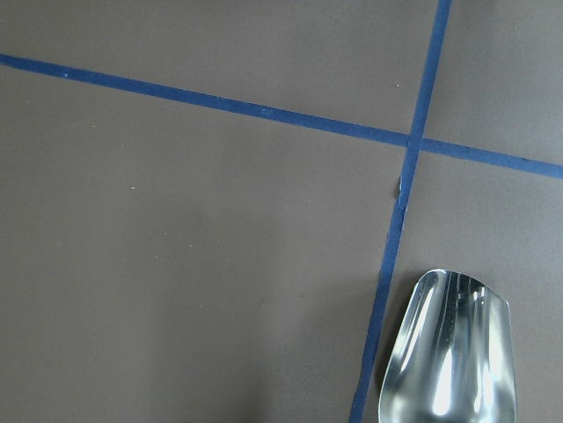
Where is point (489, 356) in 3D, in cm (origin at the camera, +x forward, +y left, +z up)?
(31.2, -15.9, -11.2)

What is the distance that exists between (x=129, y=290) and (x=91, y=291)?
3.2 centimetres

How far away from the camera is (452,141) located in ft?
1.052

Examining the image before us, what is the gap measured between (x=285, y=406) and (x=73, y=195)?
9.53 inches

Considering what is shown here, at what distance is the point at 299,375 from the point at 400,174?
17.9 centimetres

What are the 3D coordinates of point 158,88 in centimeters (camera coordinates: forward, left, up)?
(32.8, 10.0, 9.8)

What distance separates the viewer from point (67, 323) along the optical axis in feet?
1.088

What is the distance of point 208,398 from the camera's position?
12.93 inches

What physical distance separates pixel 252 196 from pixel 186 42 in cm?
13.5

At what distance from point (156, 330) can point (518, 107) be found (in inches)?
13.31

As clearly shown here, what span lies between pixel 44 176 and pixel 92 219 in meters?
0.054

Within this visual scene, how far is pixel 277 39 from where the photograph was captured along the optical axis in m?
0.325

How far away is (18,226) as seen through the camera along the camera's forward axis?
0.333m

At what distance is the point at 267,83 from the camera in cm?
32.5

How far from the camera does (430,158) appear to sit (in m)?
0.321

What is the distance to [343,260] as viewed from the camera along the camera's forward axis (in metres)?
0.324

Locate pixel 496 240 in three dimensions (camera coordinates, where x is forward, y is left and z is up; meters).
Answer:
(0.320, -0.169, -0.024)

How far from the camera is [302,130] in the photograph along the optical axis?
32.4 centimetres
